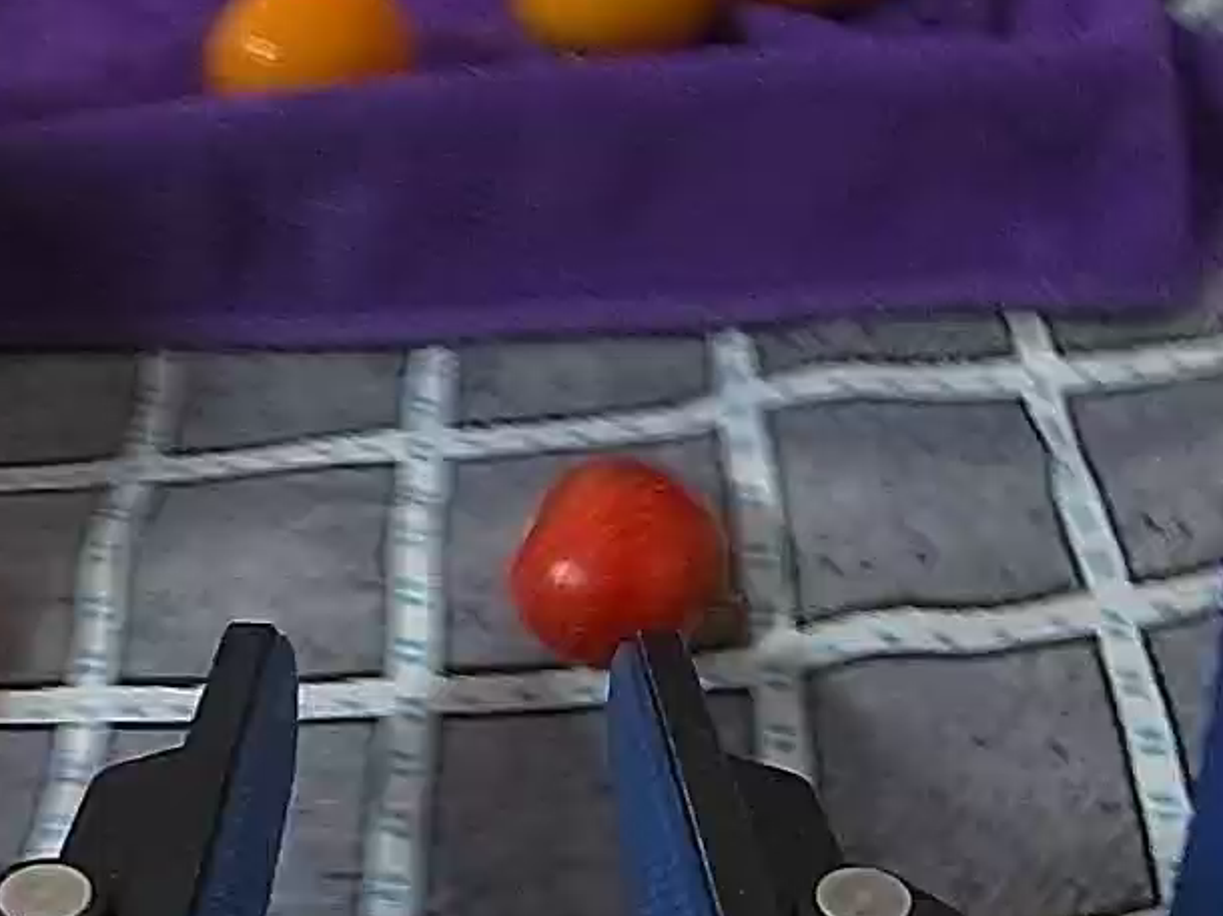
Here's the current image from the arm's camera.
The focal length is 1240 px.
Compared with the spot now at the image centre, does the purple towel seen at (x=1001, y=139) slip out of the picture later or earlier when the camera turns left?
earlier
If I poke the purple towel seen at (x=1001, y=139) on its left side, will it slide toward the centre of the photo?
no
